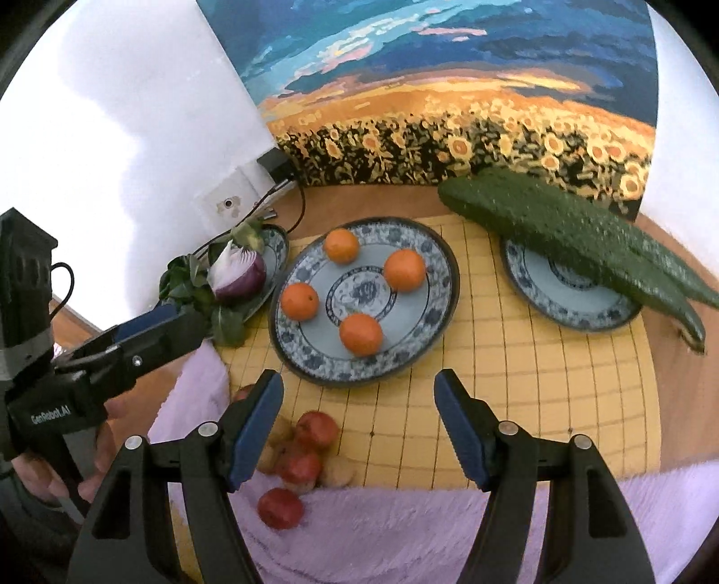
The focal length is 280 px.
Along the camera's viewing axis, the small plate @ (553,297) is 0.181 m out.
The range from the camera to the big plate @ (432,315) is 0.210 m.
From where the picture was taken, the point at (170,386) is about 0.295 m away.
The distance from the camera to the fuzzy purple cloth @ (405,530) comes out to 0.127 m.
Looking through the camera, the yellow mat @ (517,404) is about 0.157 m away.
